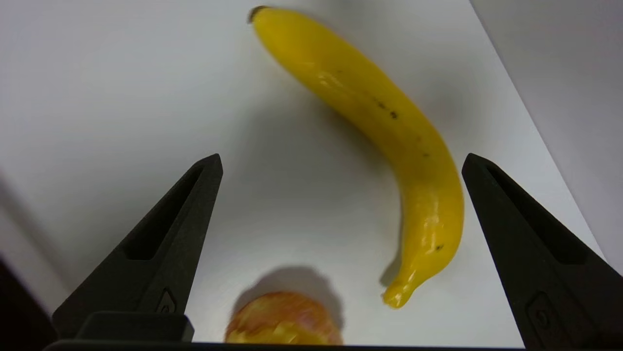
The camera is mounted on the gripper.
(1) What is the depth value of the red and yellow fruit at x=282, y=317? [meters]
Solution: 0.18 m.
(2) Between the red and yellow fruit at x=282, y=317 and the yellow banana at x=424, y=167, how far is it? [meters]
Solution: 0.12 m.
